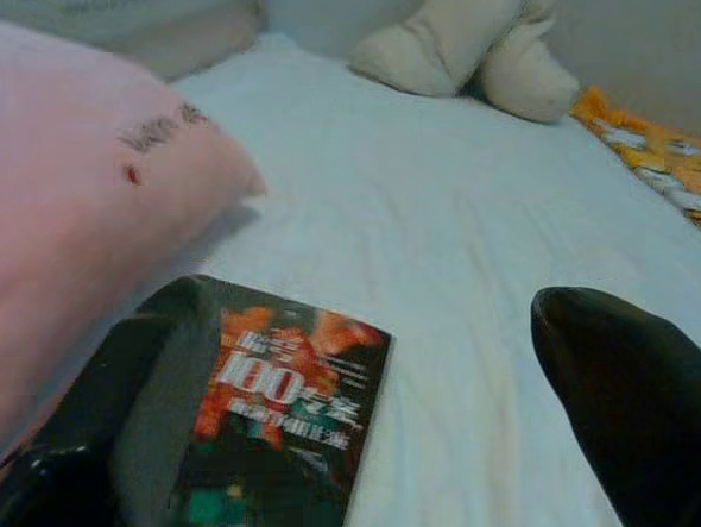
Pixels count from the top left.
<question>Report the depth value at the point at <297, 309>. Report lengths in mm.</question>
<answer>328</answer>
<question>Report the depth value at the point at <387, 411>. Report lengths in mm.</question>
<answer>291</answer>
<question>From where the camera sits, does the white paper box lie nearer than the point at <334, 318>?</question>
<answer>Not in view</answer>
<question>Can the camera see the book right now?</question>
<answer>Yes</answer>
